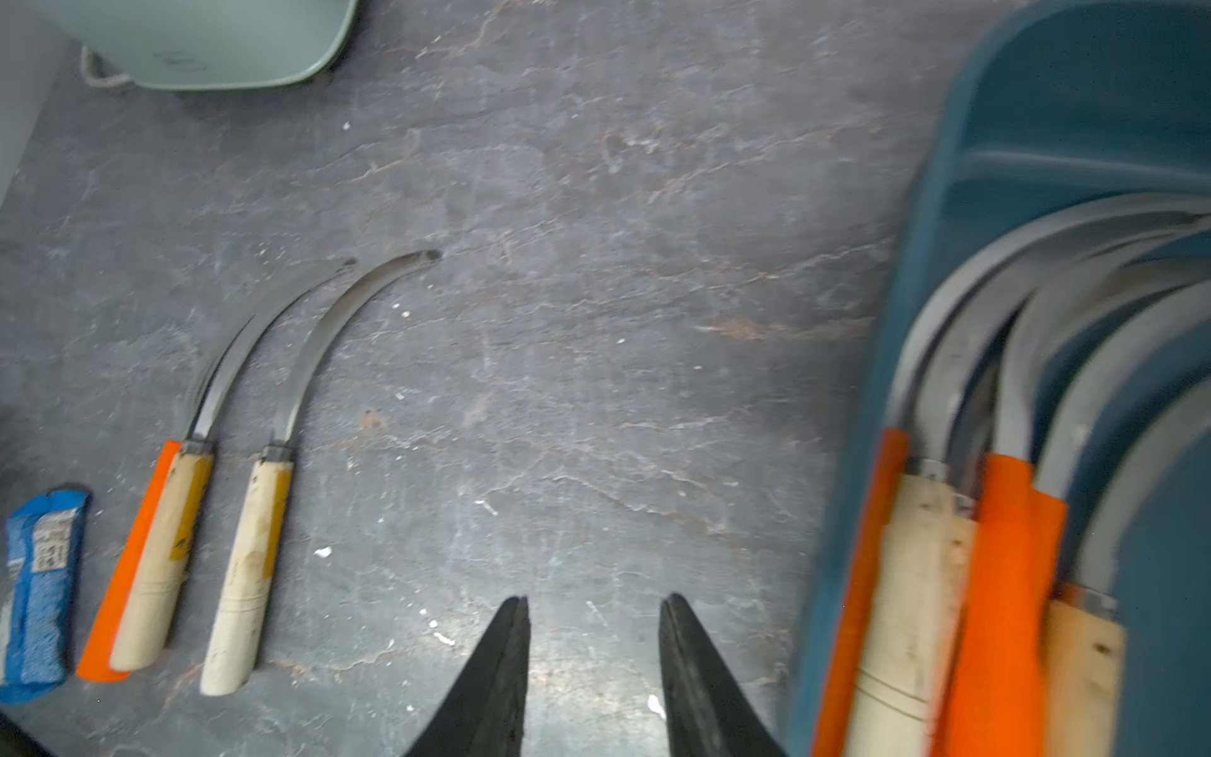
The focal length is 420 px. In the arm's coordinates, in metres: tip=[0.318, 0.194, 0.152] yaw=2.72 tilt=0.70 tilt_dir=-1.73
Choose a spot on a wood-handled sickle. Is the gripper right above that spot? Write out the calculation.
Wood-handled sickle: at (229, 663)
Going straight down, the gripper lands at: (652, 536)
Offset right in the picture ≈ -0.251 m
Offset up in the picture ≈ -0.075 m
Picture right, in the arm's axes = (cos(yaw), sin(yaw)) = (cos(2.72), sin(2.72)) = (-0.912, 0.409)
Picture up, in the arm's axes = (-sin(yaw), cos(yaw)) = (-0.409, -0.912)
Move = offset right × picture right + offset up × picture up = -0.251 × (-0.912, 0.409) + (-0.075) × (-0.409, -0.912) = (0.260, -0.034) m
New position = tip + move = (0.318, 0.194) + (0.260, -0.034) = (0.578, 0.160) m
Length of the move = √(0.260² + (-0.034)²) = 0.262 m
Lined up (within 0.02 m)? 0.262 ≥ 0.02, so no
